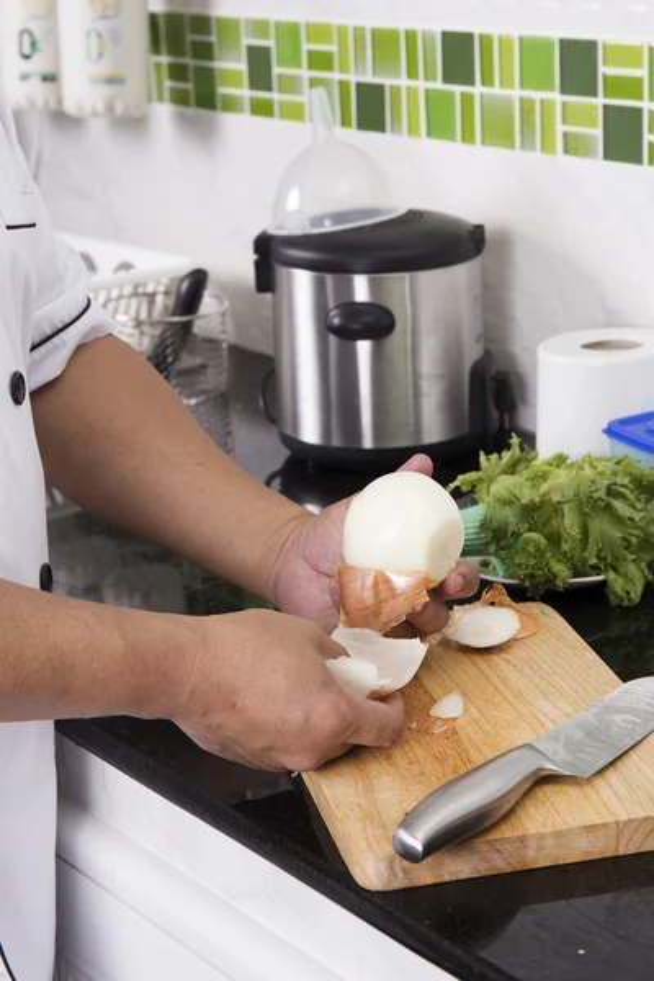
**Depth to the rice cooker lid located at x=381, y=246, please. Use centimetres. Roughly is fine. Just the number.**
236

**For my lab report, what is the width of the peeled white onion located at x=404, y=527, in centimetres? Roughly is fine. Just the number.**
8

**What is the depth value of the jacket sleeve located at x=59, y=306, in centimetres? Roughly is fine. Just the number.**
210

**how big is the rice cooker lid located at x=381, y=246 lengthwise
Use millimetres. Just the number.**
227

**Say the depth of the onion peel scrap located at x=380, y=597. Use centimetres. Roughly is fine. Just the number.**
189

